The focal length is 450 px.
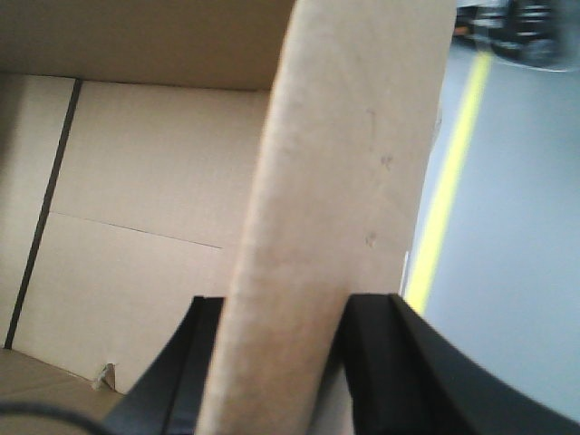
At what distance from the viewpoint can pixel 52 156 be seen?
422 millimetres

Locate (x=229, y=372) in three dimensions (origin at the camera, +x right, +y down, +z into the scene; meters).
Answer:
(-0.009, 0.026, 0.070)

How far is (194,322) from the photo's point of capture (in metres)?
0.093

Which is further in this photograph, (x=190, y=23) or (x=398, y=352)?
(x=190, y=23)

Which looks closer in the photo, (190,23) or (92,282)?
(190,23)

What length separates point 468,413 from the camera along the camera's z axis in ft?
0.204

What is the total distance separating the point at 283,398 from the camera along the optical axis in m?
0.082

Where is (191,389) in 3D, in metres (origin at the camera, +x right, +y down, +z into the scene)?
(-0.016, 0.031, 0.075)

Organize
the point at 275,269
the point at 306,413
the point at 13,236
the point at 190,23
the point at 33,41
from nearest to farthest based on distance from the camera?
the point at 275,269 → the point at 306,413 → the point at 190,23 → the point at 33,41 → the point at 13,236

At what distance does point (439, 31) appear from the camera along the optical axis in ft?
0.619

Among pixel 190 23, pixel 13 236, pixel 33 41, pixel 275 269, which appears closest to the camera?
pixel 275 269

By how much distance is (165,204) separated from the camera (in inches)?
14.51

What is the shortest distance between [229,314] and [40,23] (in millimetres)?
331

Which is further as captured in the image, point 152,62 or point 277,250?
point 152,62

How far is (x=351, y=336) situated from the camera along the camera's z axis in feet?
0.314

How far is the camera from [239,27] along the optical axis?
0.255m

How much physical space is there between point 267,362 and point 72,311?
0.358 metres

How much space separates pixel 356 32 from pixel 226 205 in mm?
265

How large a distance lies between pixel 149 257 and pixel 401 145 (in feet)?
0.867

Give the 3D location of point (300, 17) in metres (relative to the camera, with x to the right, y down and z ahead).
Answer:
(0.002, -0.035, 0.084)

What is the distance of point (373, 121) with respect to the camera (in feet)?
0.383

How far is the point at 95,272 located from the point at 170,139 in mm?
127

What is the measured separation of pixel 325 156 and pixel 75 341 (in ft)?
1.196
